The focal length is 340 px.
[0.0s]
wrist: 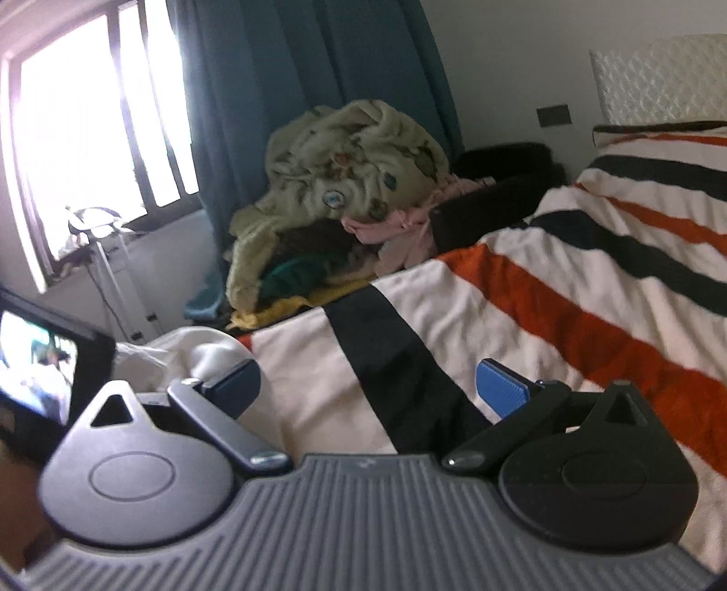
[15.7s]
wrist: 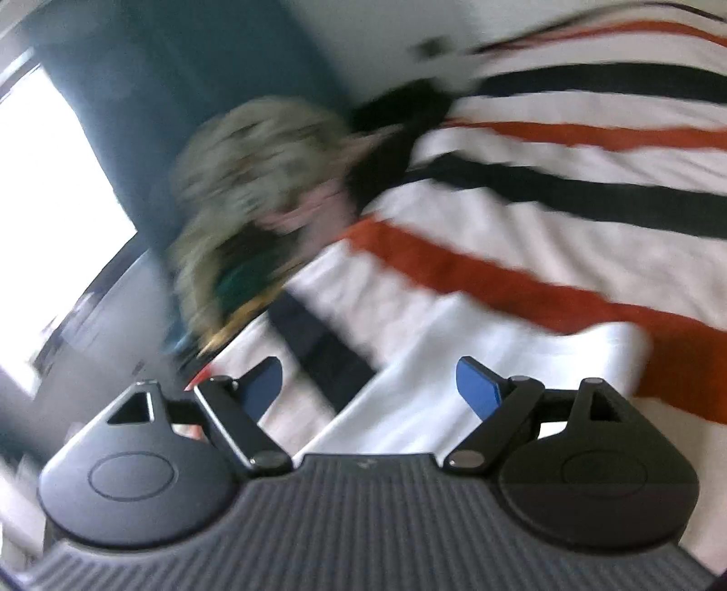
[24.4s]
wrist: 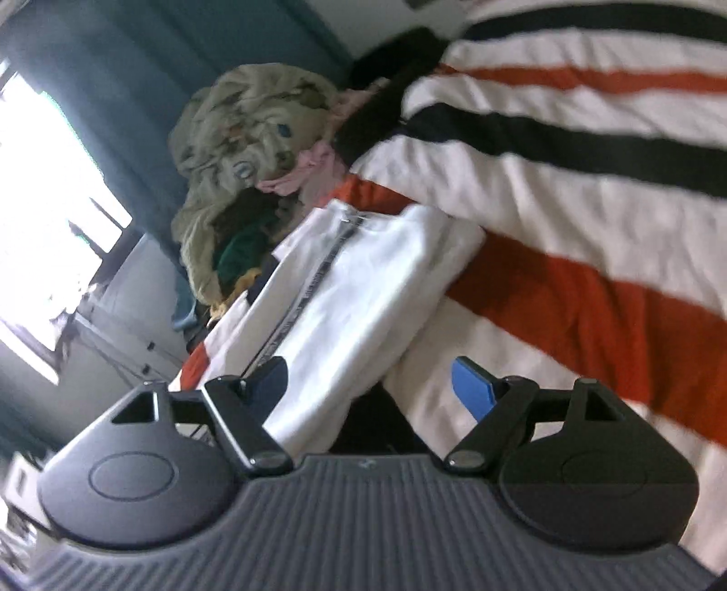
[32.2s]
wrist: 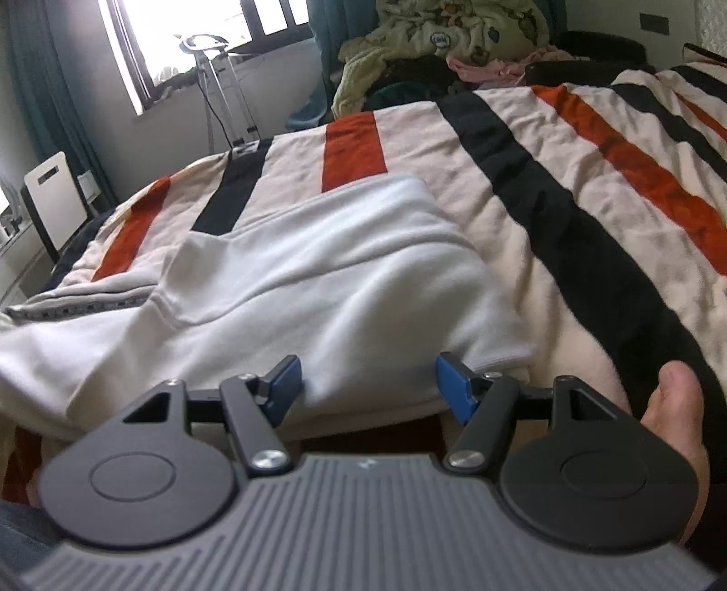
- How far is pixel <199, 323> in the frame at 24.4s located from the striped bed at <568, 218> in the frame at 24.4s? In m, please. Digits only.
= 1.304
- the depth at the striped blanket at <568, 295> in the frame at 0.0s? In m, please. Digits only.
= 0.385
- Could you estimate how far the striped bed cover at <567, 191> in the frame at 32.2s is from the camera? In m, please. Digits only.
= 0.317
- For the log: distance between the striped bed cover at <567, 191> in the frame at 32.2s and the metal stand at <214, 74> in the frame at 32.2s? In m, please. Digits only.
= 1.463
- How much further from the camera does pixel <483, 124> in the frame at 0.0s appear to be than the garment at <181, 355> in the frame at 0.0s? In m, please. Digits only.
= 1.219
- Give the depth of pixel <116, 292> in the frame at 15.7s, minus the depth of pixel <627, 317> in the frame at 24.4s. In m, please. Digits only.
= 1.097
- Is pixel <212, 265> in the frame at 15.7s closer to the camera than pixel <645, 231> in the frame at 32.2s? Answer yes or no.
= no
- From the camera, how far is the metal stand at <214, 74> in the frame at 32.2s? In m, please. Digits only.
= 1.156
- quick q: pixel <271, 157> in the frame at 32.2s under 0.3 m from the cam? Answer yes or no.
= no
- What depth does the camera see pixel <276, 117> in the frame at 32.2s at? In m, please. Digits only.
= 1.505
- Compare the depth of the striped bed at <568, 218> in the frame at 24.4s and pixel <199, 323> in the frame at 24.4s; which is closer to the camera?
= striped bed at <568, 218> in the frame at 24.4s
